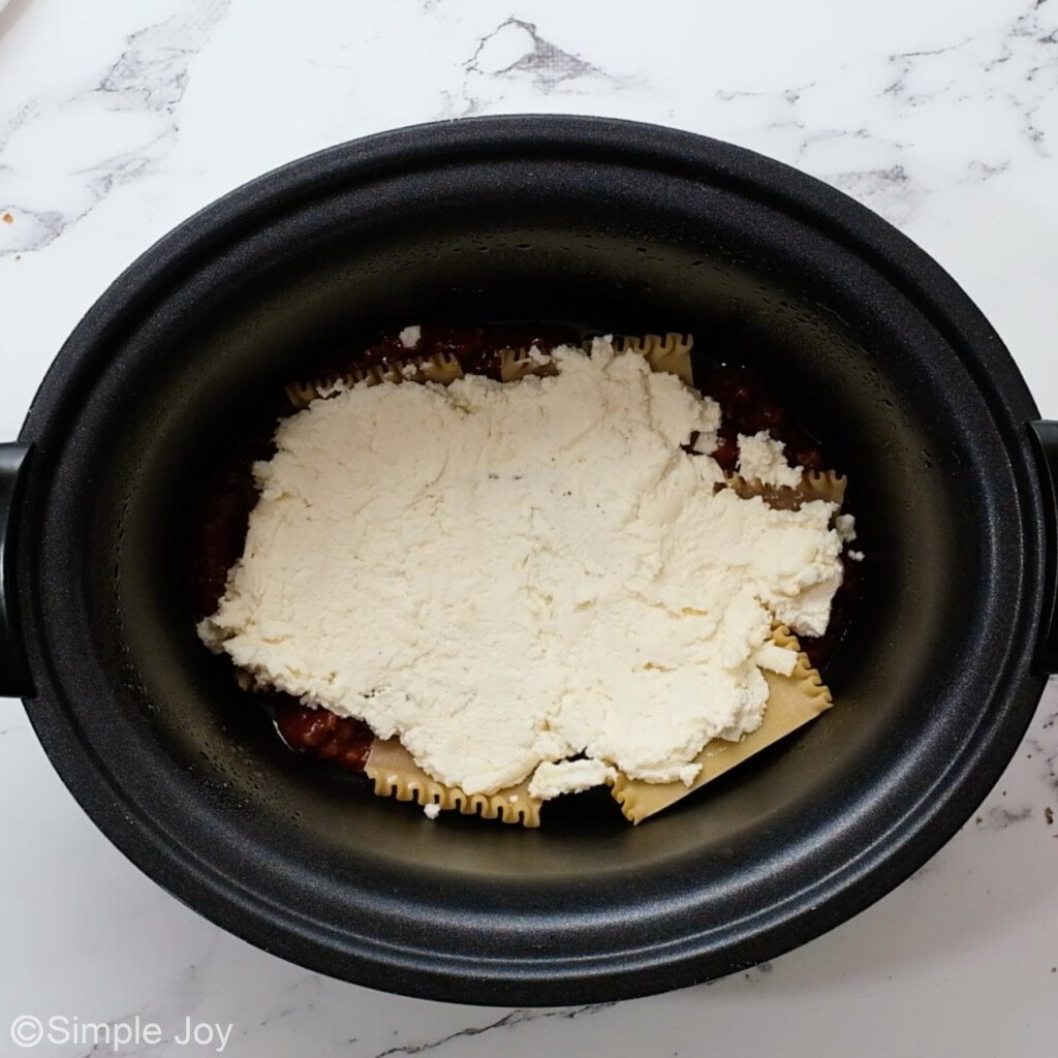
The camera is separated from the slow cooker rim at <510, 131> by 56.7 cm.
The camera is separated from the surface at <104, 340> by 56.3 cm.
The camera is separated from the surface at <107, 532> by 58.7 cm.
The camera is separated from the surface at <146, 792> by 56.6 cm.
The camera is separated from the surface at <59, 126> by 67.0 cm.
